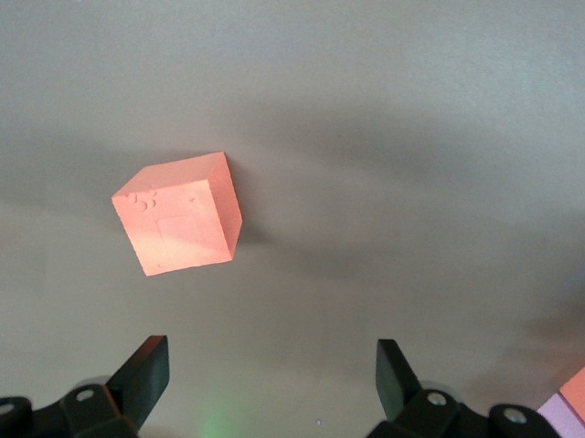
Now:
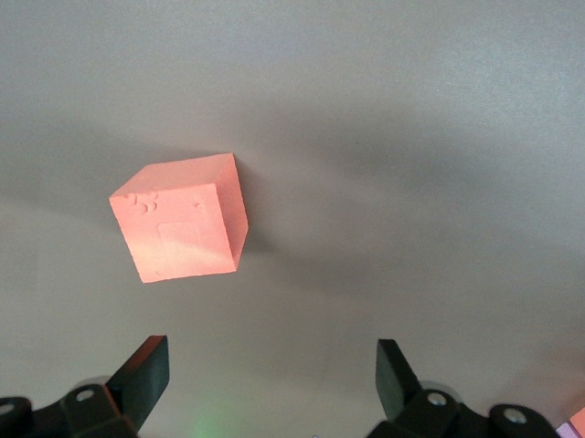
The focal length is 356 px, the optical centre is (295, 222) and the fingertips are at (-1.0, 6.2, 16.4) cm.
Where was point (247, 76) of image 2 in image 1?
[232, 79]
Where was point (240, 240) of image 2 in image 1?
[235, 232]
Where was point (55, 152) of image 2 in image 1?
[58, 159]
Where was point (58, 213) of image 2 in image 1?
[63, 215]
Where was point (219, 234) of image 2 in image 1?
[215, 226]
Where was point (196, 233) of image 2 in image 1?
[193, 227]
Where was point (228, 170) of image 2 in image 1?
[220, 167]
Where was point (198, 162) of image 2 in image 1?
[192, 162]
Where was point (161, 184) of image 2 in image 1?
[158, 183]
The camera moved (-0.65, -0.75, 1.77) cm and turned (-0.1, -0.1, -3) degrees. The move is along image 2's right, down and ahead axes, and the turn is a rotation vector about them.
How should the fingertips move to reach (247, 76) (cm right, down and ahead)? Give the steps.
Match in image 1: (232, 79)
Lens distortion: small
Corrected for the turn = (232, 79) rotated by (0.1, 0.1, 3) degrees = (240, 75)
Parallax in x = 240 - 247 = -7 px, too small to triangulate
Depth by eye ≈ 22.2 cm
Right of the camera = (x - centre x) × depth / focal length = (247 - 295) × 22.2 / 356 = -3.0 cm
Down from the camera = (y - centre y) × depth / focal length = (76 - 222) × 22.2 / 356 = -9.1 cm
Offset = (right, down, depth) - fingertips = (-3.0, -9.1, 22.2) - (-1.0, 6.2, 16.4) = (-2.0, -15.3, 5.8) cm
Between the fingers? no
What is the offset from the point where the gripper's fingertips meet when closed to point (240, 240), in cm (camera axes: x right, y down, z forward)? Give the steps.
Match in image 1: (235, 232)
Lens distortion: small
Corrected for the turn = (235, 232) rotated by (0.1, 0.1, 3) degrees = (235, 228)
Parallax in y = 228 - 240 = -12 px
Pixels from centre = 228 - 222 = 6 px
Depth = (focal length × move down - pixels from centre × move ahead) / parallax = (356 × (-0.75) - 6 × 1.77) / (-12) = (-267 - 10.62) / (-12) = -277.62 / (-12) = 23.1 cm
Right of the camera = (x - centre x) × depth / focal length = (240 - 295) × 23.1 / 356 = -3.6 cm
Down from the camera = (y - centre y) × depth / focal length = (240 - 222) × 23.1 / 356 = 1.2 cm
Offset = (right, down, depth) - fingertips = (-3.6, 1.2, 23.1) - (-1.0, 6.2, 16.4) = (-2.6, -5.0, 6.7) cm
Between the fingers? no
